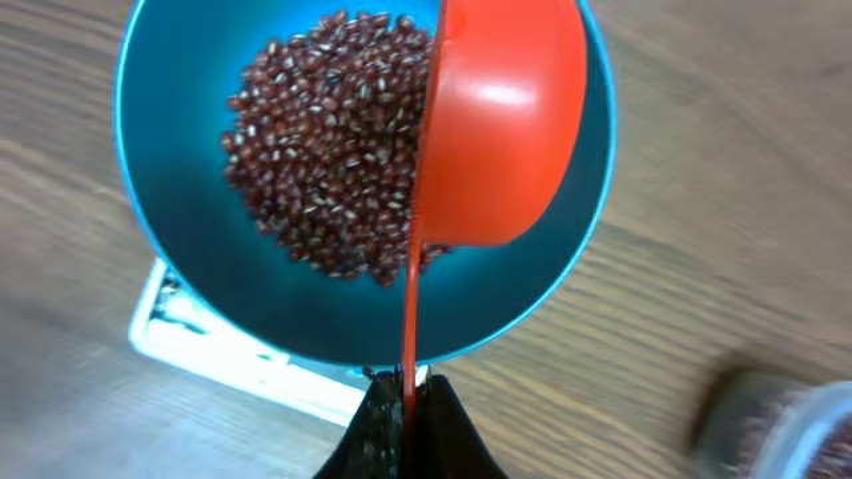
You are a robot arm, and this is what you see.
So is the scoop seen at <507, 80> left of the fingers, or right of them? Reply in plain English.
Relative to my fingers, the scoop seen at <507, 80> is on my right.

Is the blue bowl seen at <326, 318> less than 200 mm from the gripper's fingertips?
Yes.

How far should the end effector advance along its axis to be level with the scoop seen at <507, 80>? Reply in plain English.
To be level with the scoop seen at <507, 80>, the gripper must still advance 2.4 cm.

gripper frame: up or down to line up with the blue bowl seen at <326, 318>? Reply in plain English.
For pointing at the blue bowl seen at <326, 318>, the required vertical shift in the gripper's frame is down.

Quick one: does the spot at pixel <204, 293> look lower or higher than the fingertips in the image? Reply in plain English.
In the image, the spot at pixel <204, 293> appears higher than the fingertips.

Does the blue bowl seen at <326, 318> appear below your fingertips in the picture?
No.

